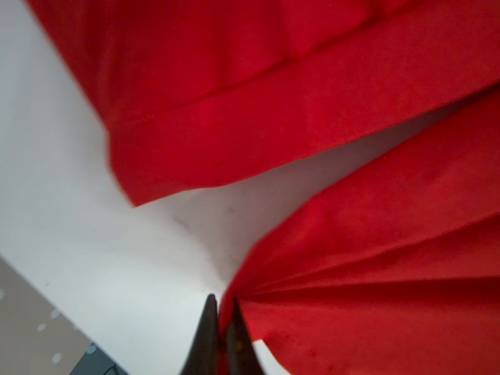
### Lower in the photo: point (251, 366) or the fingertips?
point (251, 366)

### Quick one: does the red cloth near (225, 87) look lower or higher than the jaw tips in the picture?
higher

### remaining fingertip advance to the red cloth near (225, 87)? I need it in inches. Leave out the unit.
0.8

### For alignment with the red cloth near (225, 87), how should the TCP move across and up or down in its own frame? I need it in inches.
0.1 right and 3.2 up

